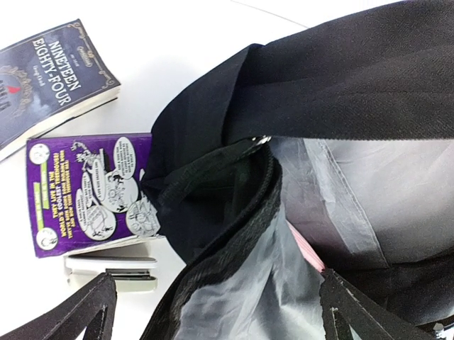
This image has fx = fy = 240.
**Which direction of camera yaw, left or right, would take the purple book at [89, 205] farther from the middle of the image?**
Right.

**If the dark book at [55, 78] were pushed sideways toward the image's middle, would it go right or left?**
Right.

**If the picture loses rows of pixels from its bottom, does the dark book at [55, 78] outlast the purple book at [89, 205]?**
Yes.

